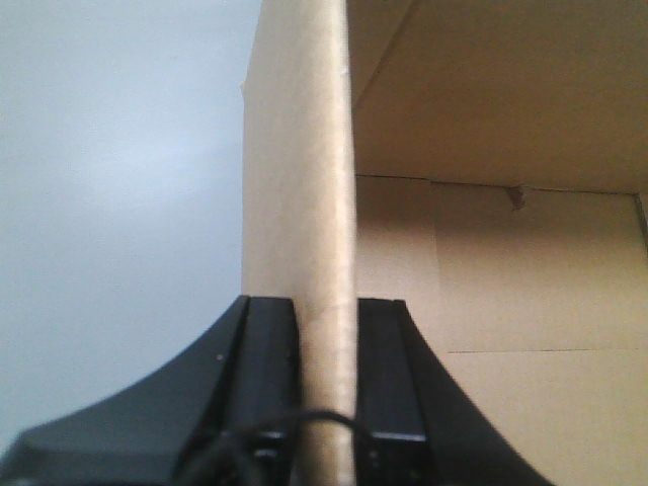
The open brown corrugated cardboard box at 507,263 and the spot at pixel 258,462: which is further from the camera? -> I'd go with the open brown corrugated cardboard box at 507,263.
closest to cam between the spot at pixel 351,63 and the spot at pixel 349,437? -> Going with the spot at pixel 349,437.
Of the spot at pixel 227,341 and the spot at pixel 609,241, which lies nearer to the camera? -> the spot at pixel 227,341
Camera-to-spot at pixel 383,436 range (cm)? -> Maybe 6.9 centimetres.
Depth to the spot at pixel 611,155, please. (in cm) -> That's 34.3 centimetres.
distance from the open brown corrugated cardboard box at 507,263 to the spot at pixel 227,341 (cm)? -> roughly 32.0 centimetres
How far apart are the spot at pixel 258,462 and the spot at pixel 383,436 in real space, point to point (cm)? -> Just about 1.9 centimetres.
